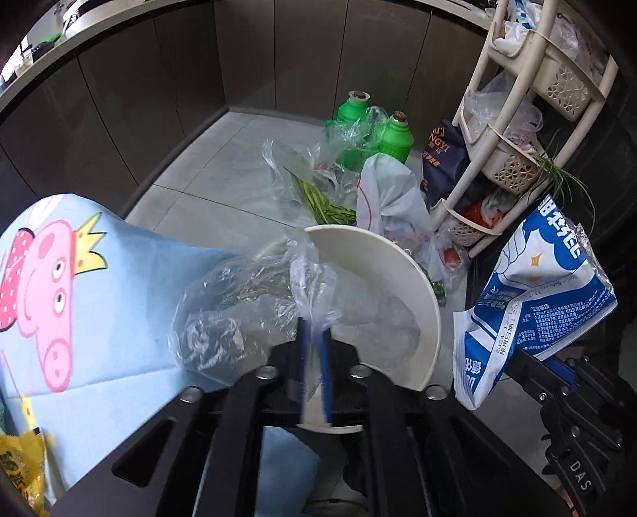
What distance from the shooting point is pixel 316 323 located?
11.7cm

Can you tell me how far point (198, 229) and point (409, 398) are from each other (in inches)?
33.87

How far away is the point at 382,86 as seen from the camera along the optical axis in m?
0.770

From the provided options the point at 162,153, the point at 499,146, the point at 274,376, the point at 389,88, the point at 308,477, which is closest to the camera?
the point at 274,376

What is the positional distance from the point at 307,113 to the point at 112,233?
1.170 meters

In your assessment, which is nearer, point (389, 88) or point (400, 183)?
point (400, 183)

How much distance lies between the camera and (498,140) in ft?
1.216

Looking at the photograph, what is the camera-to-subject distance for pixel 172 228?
30.90 inches

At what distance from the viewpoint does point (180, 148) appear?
94.9cm

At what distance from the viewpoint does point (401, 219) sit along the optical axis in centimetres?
71.5

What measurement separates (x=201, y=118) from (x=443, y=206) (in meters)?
1.157

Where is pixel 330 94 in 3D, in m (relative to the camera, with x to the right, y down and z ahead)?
(0.077, -0.774, 0.895)

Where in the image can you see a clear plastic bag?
(239, 314)

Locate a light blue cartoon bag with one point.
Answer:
(80, 302)

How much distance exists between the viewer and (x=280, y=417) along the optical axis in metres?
0.067

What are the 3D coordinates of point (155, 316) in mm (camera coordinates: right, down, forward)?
(-82, 25, 107)

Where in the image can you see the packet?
[530,306]

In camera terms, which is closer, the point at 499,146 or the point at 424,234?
the point at 499,146

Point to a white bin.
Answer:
(422, 286)

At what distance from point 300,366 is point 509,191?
0.689 metres

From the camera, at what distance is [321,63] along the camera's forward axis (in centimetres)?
75.8
